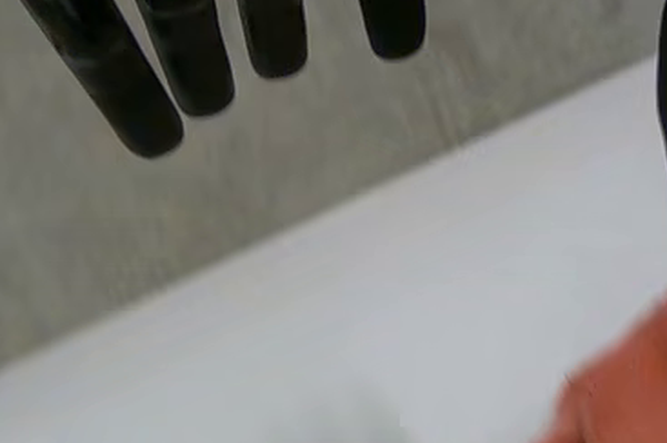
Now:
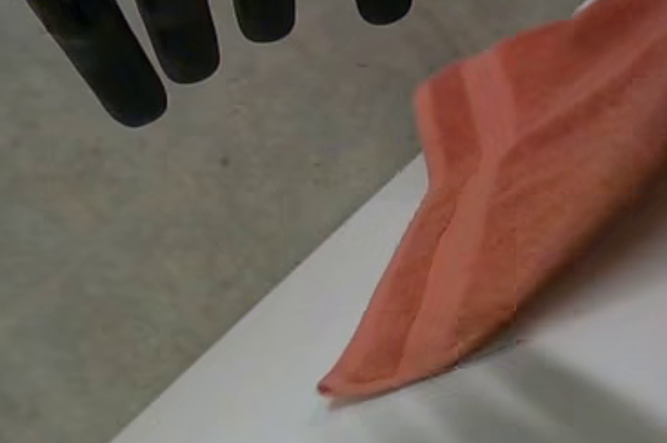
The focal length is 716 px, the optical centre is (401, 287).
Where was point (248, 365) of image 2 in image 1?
[204, 310]
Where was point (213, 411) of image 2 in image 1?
[169, 337]
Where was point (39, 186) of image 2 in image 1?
[82, 120]
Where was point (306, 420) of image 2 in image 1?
[238, 368]
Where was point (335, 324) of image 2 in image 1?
[279, 303]
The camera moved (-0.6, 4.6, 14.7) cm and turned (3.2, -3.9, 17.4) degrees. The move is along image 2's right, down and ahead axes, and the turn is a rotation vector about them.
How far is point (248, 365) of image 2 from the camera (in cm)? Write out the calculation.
Same point in image 1: (204, 310)
Lens distortion: small
Corrected for the turn = (204, 310) rotated by (-3.2, 3.9, -17.4) degrees = (276, 399)
Disparity in y = 399 - 365 = 34 px
Pixels from centre = 399 - 287 = 112 px
Depth = (focal length · move down - pixels from centre · move ahead) / disparity = (716 · 4.6 - 112 · 14.7) / 34 = (3293.6 - 1646.4) / 34 = 1647.2 / 34 = 48.4 cm
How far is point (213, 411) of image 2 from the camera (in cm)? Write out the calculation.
Same point in image 1: (169, 337)
Lens distortion: small
Corrected for the turn = (169, 337) rotated by (-3.2, 3.9, -17.4) degrees = (251, 435)
Disparity in x = 251 - 213 = 38 px
Pixels from centre = 251 - 401 = -150 px
Depth = (focal length · move right - pixels from centre · move ahead) / disparity = (716 · (-0.6) - (-150) · 14.7) / 38 = (-429.6 - (-2205)) / 38 = 1775.4 / 38 = 46.7 cm
